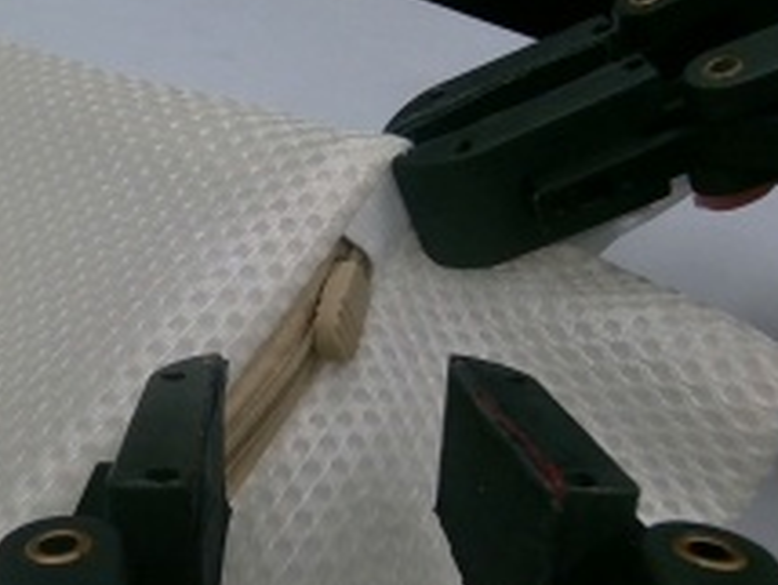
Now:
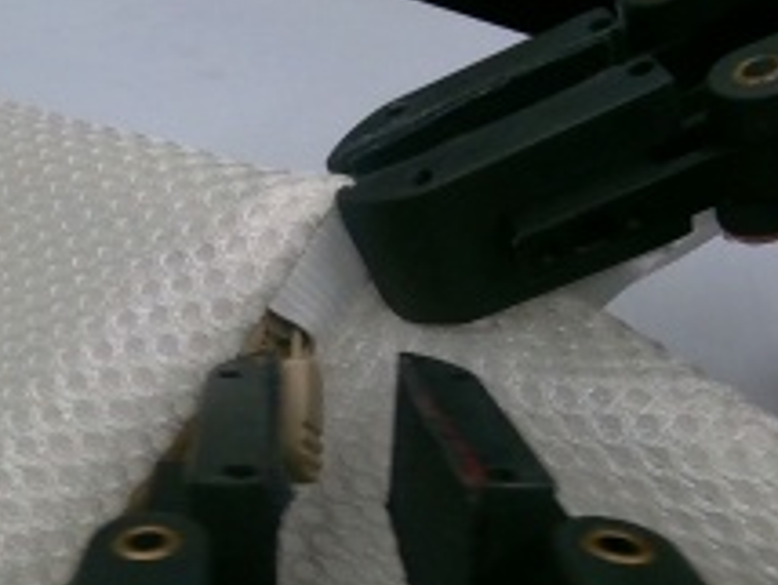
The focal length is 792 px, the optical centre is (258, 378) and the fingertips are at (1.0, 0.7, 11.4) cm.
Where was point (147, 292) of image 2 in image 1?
[230, 235]
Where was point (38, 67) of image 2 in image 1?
[71, 40]
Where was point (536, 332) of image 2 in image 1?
[548, 274]
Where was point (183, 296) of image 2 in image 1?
[262, 237]
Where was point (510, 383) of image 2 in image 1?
[537, 325]
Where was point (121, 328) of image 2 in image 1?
[211, 264]
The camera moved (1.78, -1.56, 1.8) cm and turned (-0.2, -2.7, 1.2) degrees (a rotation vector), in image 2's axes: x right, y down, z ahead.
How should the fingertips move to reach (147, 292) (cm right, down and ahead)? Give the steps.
Same point in image 1: (230, 235)
Lens distortion: small
Without the rotation = (230, 235) rotated by (0.2, 2.7, -1.2) degrees = (264, 232)
Parallax in x = 264 - 147 = 117 px
Pixels from centre = 264 - 258 = 6 px
Depth = (focal length * move right - pixels from centre * move ahead) / parallax = (792 * 1.78 - 6 * 1.8) / 117 = (1409.76 - 10.8) / 117 = 1398.96 / 117 = 12.0 cm
Right of the camera = (x - centre x) * depth / focal length = (147 - 258) * 12.0 / 792 = -1.7 cm
Down from the camera = (y - centre y) * depth / focal length = (292 - 378) * 12.0 / 792 = -1.3 cm
From the fingertips = (right, down, depth) - fingertips = (-1.7, -1.3, 12.0) - (1.0, 0.7, 11.4) = (-2.7, -2.0, 0.6) cm
If I closed now, would that point be between the fingertips? maybe
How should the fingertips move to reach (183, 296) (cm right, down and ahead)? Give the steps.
Same point in image 1: (262, 237)
Lens distortion: small
Without the rotation = (262, 237) rotated by (0.2, 2.7, -1.2) degrees = (296, 234)
Parallax in x = 296 - 183 = 113 px
Pixels from centre = 296 - 258 = 38 px
Depth = (focal length * move right - pixels from centre * move ahead) / parallax = (792 * 1.78 - 38 * 1.8) / 113 = (1409.76 - 68.4) / 113 = 1341.36 / 113 = 11.9 cm
Right of the camera = (x - centre x) * depth / focal length = (183 - 258) * 11.9 / 792 = -1.1 cm
Down from the camera = (y - centre y) * depth / focal length = (296 - 378) * 11.9 / 792 = -1.2 cm
From the fingertips = (right, down, depth) - fingertips = (-1.1, -1.2, 11.9) - (1.0, 0.7, 11.4) = (-2.1, -1.9, 0.5) cm
If I closed now, would that point be between the fingertips? maybe
